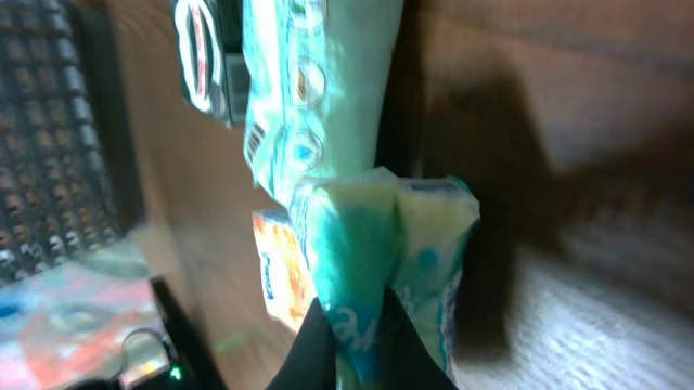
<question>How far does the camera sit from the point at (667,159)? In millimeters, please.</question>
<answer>Somewhere near 68 mm.</answer>
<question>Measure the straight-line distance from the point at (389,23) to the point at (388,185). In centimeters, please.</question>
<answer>It's about 4.8 cm.</answer>
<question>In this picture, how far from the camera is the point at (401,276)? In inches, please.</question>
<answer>It's 3.5 in away.</answer>
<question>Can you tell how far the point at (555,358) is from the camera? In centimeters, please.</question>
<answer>The camera is 9.5 cm from the point at (555,358).</answer>
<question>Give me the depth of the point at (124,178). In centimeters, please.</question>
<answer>I'd say 51.3 cm.</answer>
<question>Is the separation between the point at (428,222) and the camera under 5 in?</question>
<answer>yes</answer>
